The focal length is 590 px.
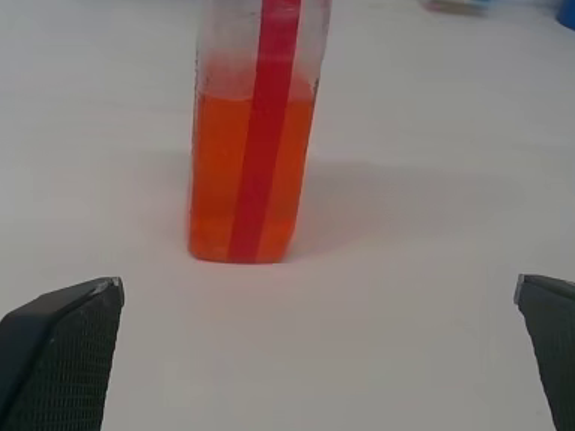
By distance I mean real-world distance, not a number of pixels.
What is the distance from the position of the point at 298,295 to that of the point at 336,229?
0.049m

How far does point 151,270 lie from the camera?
228 mm

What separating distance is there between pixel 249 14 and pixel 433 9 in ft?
1.641

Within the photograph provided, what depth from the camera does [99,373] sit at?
89mm

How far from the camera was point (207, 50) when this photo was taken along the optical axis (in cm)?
20.0

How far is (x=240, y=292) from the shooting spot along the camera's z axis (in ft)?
0.736

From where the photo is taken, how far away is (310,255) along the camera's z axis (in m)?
0.249

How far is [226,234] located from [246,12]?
3.27 inches

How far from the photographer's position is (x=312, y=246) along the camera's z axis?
0.835ft

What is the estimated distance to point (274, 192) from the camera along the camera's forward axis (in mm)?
225

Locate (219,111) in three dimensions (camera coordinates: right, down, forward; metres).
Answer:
(-0.024, -0.036, 0.209)

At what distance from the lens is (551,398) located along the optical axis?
0.300 ft

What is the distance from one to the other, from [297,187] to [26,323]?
15.8 centimetres

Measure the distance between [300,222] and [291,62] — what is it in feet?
0.281

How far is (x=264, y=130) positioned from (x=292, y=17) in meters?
0.040

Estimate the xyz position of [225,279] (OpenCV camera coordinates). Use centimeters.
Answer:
(-2.4, 2.5, 23.0)

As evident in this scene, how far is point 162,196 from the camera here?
0.883 ft

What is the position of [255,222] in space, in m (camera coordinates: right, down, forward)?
(-0.013, 0.003, 0.231)
